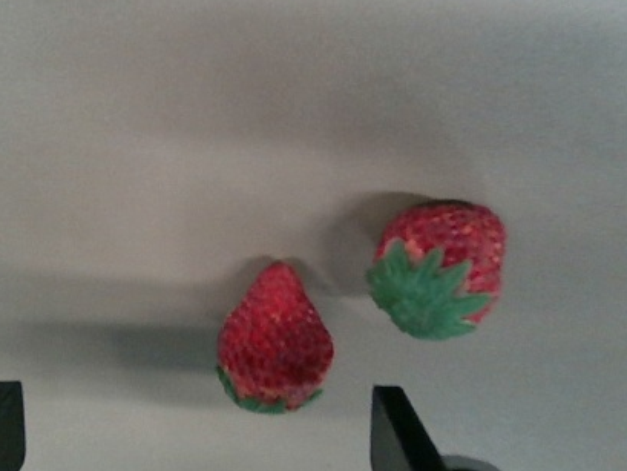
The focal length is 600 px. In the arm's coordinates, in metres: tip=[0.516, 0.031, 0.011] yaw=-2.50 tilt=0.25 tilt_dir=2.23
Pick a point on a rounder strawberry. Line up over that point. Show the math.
Rounder strawberry: at (440, 266)
Where the gripper would land: (206, 361)
Gap right in the image ≈ 0.057 m
Gap up in the image ≈ 0.048 m
Image right, in the arm's axes = (cos(yaw), sin(yaw)) = (cos(-2.50), sin(-2.50)) = (-0.801, -0.598)
Image up, in the arm's axes = (-sin(yaw), cos(yaw)) = (0.598, -0.801)
Move = gap right * image right + gap up * image up = 0.057 * (-0.801, -0.598) + 0.048 * (0.598, -0.801) = (-0.017, -0.073) m
New position = tip + move = (0.516, 0.031) + (-0.017, -0.073) = (0.499, -0.042) m
Length of the move = sqrt((-0.017)^2 + (-0.073)^2) = 0.075 m
Lined up to begin with (within 0.02 m)? 0.075 >= 0.02, so no
